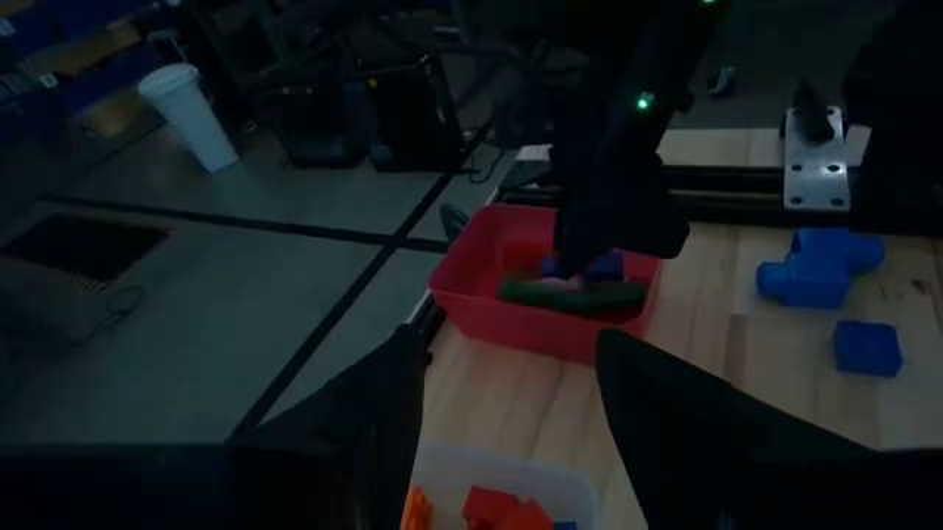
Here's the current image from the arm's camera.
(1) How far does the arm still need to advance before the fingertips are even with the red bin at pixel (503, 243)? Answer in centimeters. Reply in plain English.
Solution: 38.3 centimetres.
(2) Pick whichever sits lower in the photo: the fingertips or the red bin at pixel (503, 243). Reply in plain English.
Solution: The fingertips are lower in the photo.
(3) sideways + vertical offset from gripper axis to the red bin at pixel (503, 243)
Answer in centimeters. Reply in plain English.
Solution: Shift 1.8 centimetres to the right and 9.0 centimetres down.
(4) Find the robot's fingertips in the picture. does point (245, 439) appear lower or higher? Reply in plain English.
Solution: Point (245, 439) is lower in the picture.
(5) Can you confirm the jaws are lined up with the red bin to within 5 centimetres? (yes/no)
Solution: no
